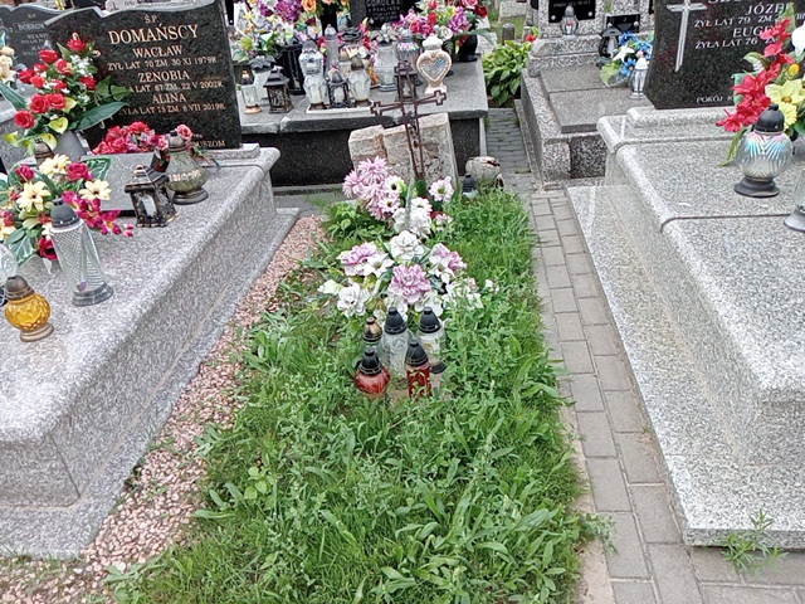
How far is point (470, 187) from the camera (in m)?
3.494
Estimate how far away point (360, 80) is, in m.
3.900
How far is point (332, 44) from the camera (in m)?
4.538
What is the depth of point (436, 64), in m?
4.050
